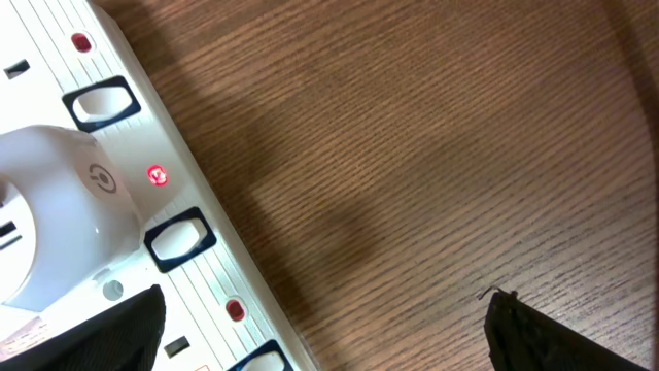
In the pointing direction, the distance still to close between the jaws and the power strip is 0.05 m.
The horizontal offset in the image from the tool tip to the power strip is 0.09 m to the left.
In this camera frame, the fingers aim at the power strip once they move up.
